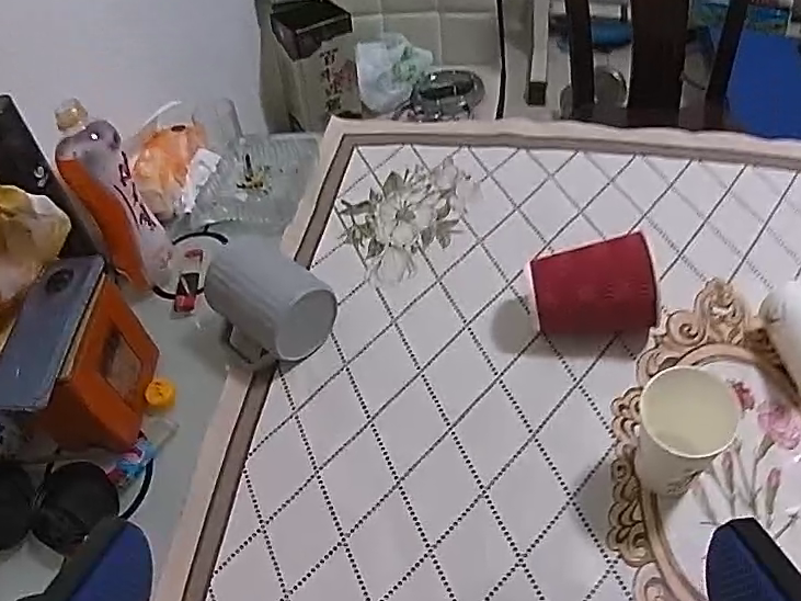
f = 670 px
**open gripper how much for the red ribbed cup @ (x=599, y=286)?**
Around 10.0 centimeters, I'd say.

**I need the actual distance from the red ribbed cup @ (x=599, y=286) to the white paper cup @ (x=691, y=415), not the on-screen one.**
Roughly 13.9 centimeters in a straight line.

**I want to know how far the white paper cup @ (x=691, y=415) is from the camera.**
Approximately 44.1 centimeters.

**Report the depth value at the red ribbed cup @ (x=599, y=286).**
53.4 centimeters or so.

